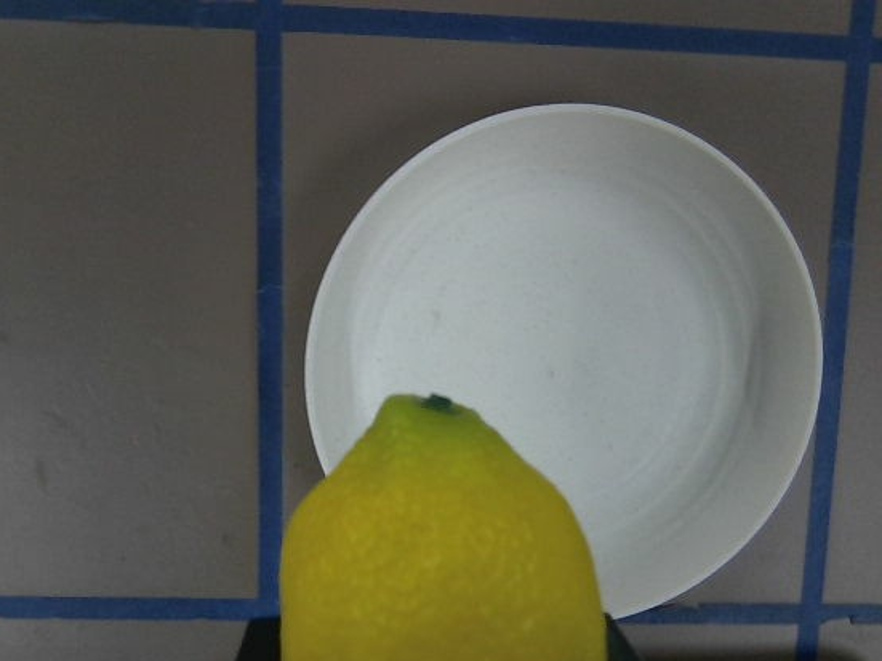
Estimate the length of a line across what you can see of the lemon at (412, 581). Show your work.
True span: about 5.8 cm
Edges: (280, 581), (596, 581)
Apparent span = 596 - 280 = 316 px
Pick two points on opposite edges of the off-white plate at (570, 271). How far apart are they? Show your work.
True span: about 19.6 cm
Edges: (353, 223), (803, 451)
Apparent span = sqrt((803 - 353)^2 + (451 - 223)^2) = 504 px
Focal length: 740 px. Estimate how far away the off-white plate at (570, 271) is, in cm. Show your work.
Depth = focal length * true span / apparent span = 740 * 19.6 / 504 = 28.8 cm
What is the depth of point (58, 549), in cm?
30.8
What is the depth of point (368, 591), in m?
0.123
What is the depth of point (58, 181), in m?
0.288
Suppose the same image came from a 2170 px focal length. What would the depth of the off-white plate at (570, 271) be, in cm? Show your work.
Depth = focal length * true span / apparent span = 2170 * 19.6 / 504 = 84.4 cm
